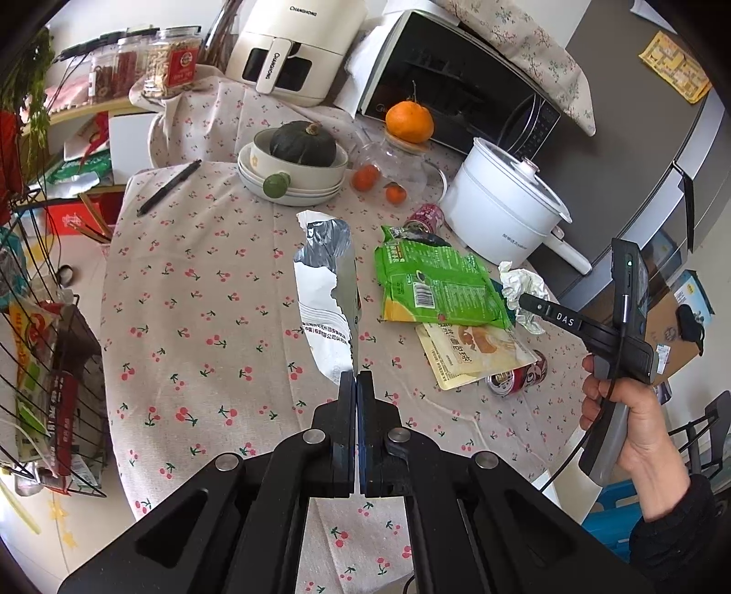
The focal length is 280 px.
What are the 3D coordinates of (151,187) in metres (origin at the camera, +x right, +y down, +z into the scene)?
(-0.308, -0.181, 0.306)

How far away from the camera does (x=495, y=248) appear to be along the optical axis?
18.06 inches

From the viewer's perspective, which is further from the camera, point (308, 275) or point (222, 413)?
point (222, 413)

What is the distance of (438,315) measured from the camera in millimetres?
313

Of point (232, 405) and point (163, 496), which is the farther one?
point (232, 405)

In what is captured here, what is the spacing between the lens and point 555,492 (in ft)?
0.97

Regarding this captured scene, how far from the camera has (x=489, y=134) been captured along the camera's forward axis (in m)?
0.51

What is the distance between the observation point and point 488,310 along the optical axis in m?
0.34

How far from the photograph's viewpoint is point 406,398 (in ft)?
0.89

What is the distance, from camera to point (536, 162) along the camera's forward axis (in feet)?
2.25

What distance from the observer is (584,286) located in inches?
22.50

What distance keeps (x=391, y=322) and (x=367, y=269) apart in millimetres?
81

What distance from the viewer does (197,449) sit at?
0.16 meters

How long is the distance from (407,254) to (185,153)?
1.481ft

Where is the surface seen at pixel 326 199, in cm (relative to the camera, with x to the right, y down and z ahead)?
(-4.6, -16.2, 39.7)

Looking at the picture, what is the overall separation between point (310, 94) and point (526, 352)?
60.1 cm

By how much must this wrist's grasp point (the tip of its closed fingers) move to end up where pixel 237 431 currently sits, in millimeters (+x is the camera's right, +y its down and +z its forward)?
(-92, 60, 56)

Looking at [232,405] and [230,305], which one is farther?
[230,305]

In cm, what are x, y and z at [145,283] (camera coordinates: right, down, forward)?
(-21.4, -2.6, 22.3)

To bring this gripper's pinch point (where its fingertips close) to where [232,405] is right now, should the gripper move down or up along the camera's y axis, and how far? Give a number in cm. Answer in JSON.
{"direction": "down", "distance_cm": 4.2}

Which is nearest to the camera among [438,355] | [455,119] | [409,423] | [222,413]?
[222,413]

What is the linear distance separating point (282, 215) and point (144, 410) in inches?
11.74

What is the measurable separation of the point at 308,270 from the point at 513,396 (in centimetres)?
34.2

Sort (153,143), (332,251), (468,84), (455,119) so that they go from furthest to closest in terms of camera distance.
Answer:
1. (455,119)
2. (468,84)
3. (153,143)
4. (332,251)

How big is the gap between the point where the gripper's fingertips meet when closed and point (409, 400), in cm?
15.8

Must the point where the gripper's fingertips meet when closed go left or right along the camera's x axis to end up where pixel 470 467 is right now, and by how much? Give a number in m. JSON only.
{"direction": "right", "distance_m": 0.031}

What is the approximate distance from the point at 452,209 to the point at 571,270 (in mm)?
441
